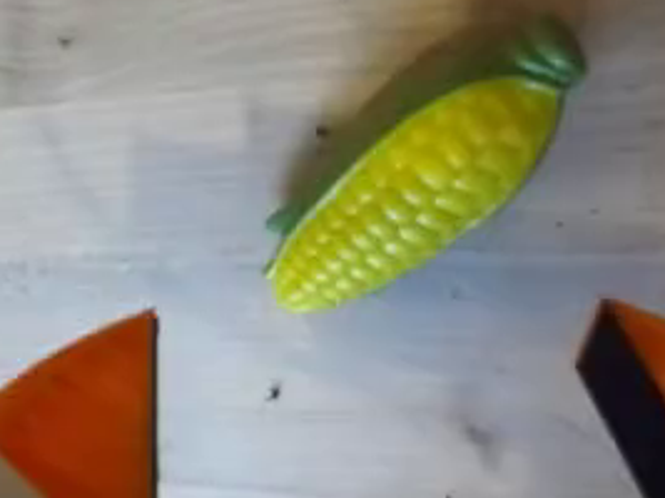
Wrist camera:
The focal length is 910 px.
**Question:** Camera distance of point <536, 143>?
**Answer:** 20.4 cm

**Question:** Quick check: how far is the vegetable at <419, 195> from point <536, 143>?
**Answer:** 2.5 cm

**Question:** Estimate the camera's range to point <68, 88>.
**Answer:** 23.8 cm

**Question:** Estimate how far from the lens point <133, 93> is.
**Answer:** 23.6 cm

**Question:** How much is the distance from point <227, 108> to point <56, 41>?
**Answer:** 4.9 cm

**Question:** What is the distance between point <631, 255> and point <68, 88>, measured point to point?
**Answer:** 14.6 cm

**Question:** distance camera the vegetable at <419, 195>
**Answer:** 20.6 cm

